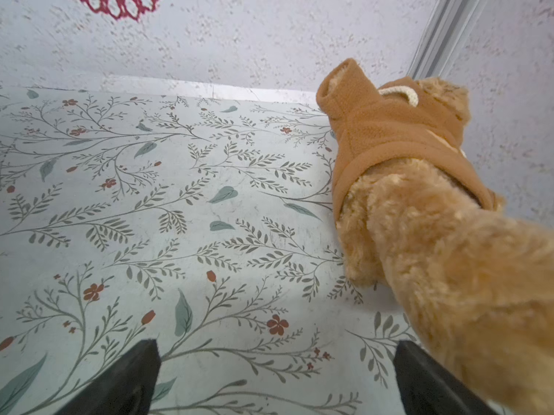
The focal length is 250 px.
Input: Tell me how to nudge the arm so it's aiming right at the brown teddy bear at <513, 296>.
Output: Right by 2.9 inches / up by 1.3 inches.
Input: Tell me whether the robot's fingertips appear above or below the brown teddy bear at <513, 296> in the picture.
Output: Below.
